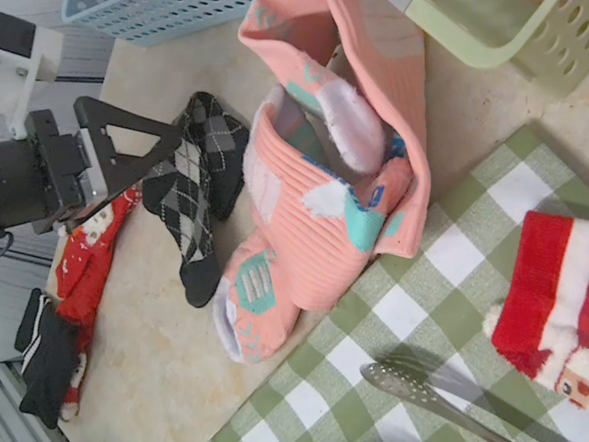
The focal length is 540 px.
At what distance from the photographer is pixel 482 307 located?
0.287 meters

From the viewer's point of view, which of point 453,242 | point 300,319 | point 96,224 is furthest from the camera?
point 96,224

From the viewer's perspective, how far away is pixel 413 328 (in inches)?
12.33

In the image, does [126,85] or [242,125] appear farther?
[126,85]

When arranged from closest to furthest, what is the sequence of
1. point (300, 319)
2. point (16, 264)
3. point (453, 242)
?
point (453, 242) < point (300, 319) < point (16, 264)

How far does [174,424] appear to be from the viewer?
18.99 inches

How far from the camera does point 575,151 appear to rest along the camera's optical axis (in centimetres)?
27.0

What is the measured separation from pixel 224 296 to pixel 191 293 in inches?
1.59

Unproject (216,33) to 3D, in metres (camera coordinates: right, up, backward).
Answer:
(-0.071, 0.166, -0.520)

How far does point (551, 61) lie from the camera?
0.785ft

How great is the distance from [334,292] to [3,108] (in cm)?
25.8

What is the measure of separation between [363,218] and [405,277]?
0.044 m

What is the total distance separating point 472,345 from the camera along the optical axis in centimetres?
29.0

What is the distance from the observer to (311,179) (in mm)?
320

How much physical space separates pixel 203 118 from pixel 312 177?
0.205 m

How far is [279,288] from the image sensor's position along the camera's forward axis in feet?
1.283

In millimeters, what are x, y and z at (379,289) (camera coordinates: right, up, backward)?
(52, -38, -318)

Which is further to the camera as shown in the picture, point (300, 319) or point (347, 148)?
point (300, 319)

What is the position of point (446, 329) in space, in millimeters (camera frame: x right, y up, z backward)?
(87, -57, -301)

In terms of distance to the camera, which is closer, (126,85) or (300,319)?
(300,319)

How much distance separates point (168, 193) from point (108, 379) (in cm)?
19.3

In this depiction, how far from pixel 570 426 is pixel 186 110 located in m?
0.377

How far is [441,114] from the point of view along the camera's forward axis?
1.086 ft
